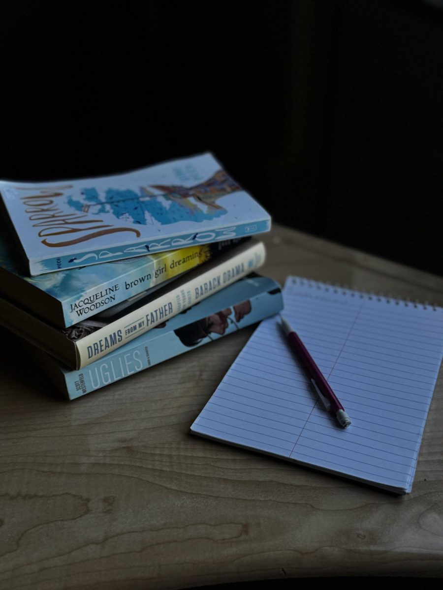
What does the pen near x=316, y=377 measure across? ~0.9 centimetres
